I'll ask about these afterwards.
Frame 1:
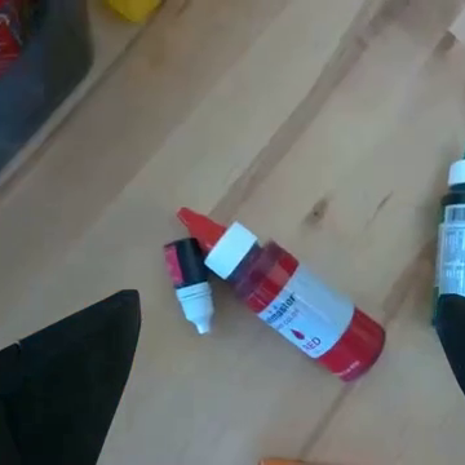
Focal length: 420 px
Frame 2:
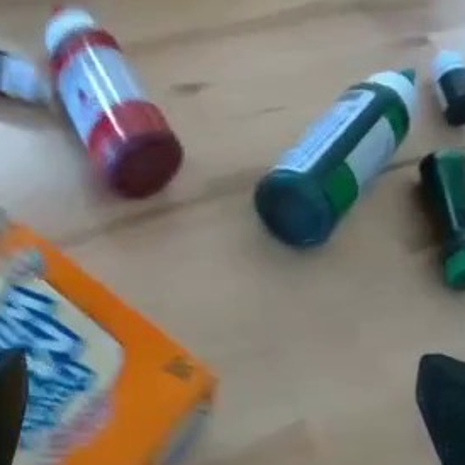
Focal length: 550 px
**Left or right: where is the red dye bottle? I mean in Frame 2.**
left

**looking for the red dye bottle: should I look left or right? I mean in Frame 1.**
right

